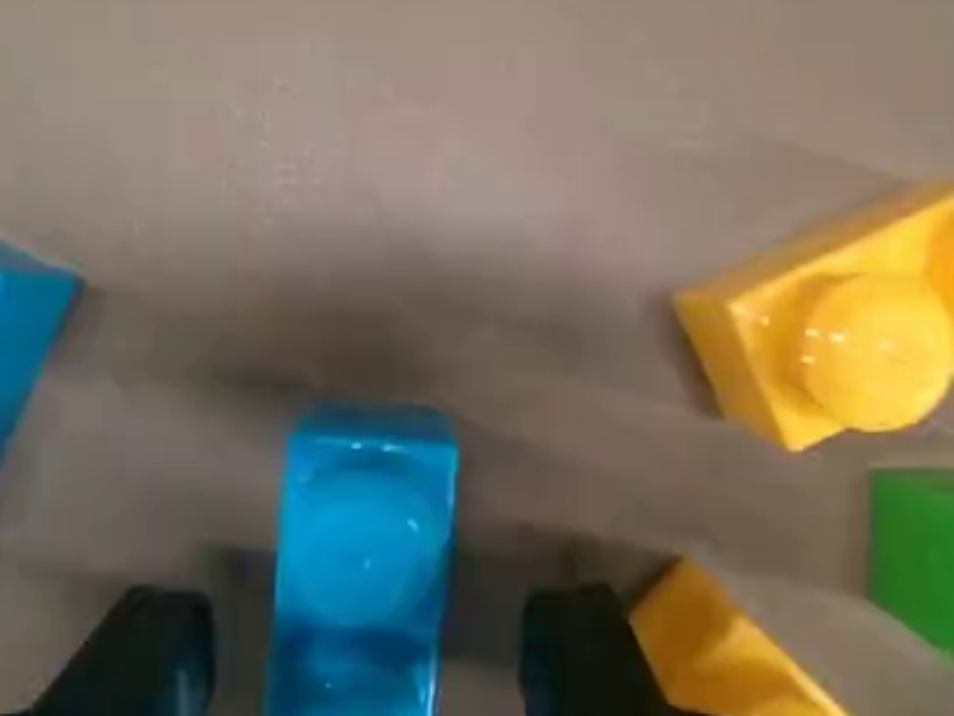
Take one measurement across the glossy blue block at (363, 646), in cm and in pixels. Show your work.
Real size ≈ 2.7 cm
Endpoints: (270, 640), (437, 652)
Size in pixels = sqrt((437 - 270)^2 + (652 - 640)^2) = 167 px
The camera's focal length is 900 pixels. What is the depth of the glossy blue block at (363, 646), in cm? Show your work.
Distance = focal length * real size / size in pixels = 900 * 2.7 / 167 = 14.6 cm
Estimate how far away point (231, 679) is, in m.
0.201
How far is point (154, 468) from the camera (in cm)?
19.8
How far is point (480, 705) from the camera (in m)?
0.203
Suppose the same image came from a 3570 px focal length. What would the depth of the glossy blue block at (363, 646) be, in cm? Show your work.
Distance = focal length * real size / size in pixels = 3570 * 2.7 / 167 = 57.7 cm
